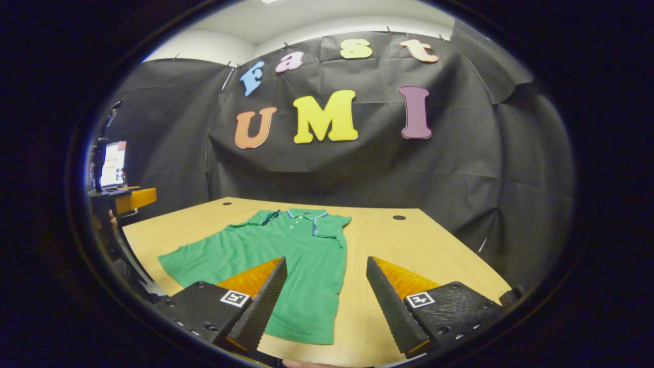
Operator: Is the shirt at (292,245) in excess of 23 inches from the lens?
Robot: no
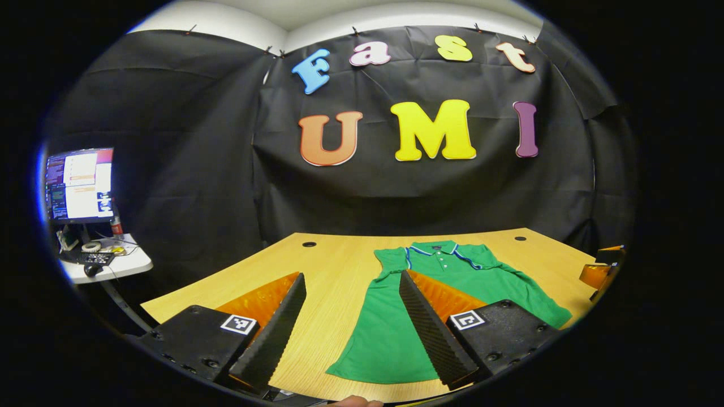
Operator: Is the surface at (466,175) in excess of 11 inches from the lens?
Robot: yes
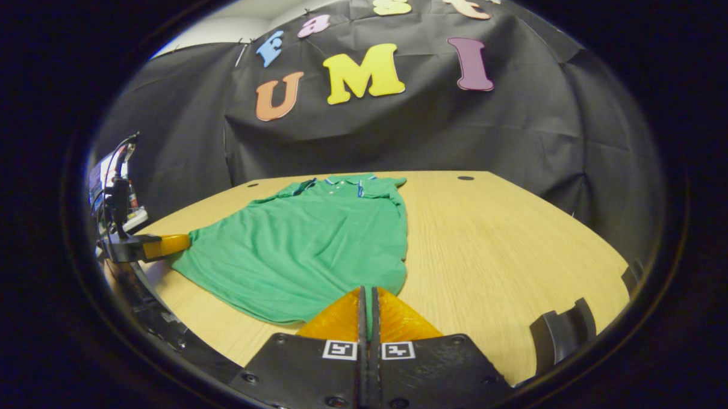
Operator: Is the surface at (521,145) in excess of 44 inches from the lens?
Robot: no
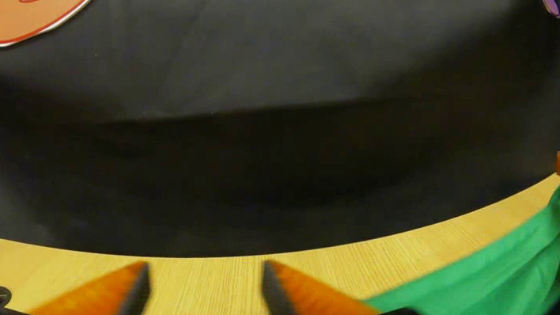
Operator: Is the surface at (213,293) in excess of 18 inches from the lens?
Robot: no
